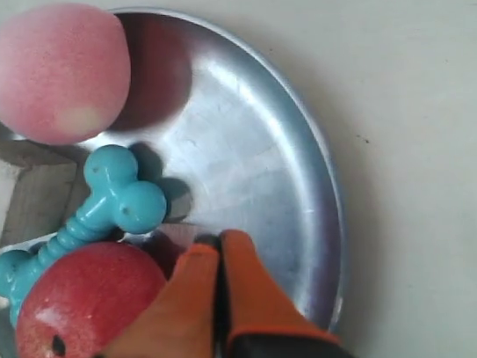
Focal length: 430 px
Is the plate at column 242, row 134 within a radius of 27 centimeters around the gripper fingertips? Yes
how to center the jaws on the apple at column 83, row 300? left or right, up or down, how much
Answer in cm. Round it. Left by 6 centimeters / down by 7 centimeters
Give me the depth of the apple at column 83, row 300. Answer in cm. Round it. 21 centimeters
